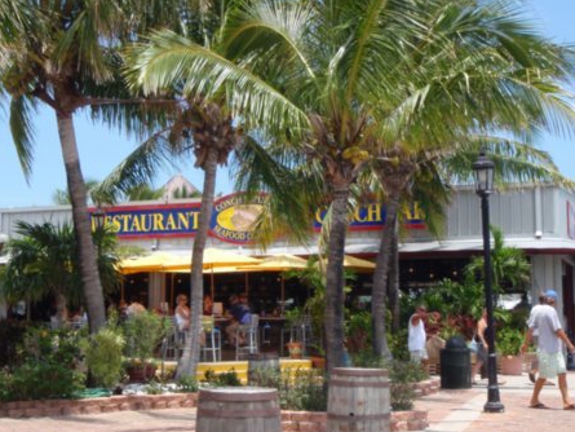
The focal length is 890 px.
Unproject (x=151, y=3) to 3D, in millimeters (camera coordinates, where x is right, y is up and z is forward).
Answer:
(-1973, 3088, 12946)

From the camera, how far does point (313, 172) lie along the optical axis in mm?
15532

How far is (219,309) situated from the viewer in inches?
792

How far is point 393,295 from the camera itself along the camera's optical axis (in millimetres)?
18486

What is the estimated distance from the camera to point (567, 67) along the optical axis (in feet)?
47.5

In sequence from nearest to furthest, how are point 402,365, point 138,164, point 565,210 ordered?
point 402,365, point 138,164, point 565,210

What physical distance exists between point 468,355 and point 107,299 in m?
12.4

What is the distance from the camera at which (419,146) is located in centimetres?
1123

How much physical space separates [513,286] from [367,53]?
1069cm

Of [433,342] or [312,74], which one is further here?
[433,342]

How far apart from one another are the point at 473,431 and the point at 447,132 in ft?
11.7

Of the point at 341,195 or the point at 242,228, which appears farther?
the point at 242,228

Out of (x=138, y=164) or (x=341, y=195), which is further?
(x=138, y=164)

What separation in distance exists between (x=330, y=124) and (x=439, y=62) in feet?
6.44

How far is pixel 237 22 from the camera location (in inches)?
487

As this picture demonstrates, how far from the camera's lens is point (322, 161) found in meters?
11.5

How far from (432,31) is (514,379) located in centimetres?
882

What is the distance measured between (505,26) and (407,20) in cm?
177

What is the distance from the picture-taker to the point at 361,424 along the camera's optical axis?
26.2 feet

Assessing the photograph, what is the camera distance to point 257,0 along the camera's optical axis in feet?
42.4

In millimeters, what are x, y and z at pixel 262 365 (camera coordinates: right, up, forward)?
(-344, -2096, 12393)

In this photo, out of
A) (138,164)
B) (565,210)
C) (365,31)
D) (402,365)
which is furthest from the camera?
(565,210)

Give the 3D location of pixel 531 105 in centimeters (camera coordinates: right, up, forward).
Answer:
(293, 133, 1081)
